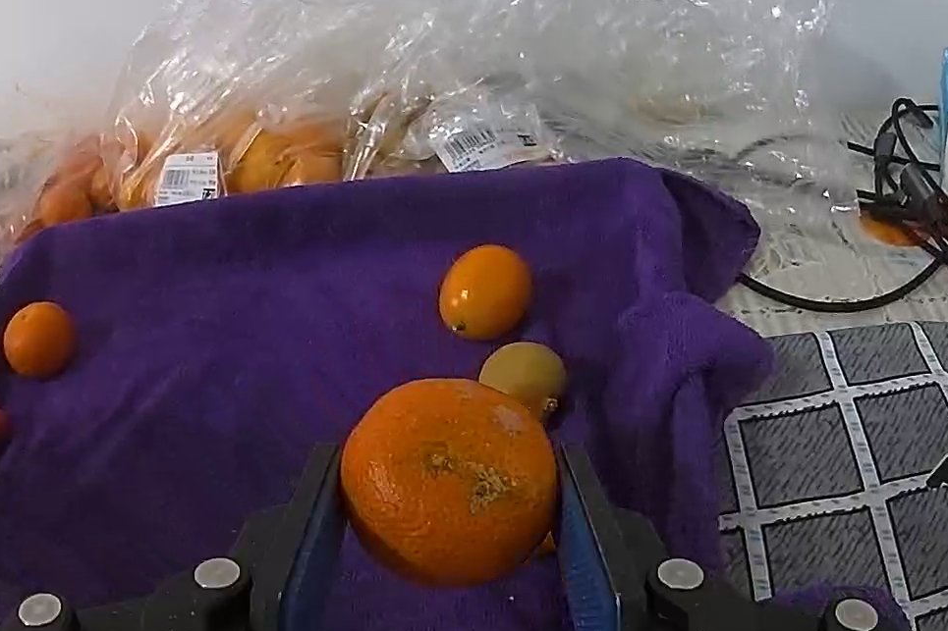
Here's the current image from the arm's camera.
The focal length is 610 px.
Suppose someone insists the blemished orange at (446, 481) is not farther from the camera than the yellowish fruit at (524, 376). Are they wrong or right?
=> right
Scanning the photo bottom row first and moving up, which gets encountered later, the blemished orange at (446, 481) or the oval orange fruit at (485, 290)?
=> the oval orange fruit
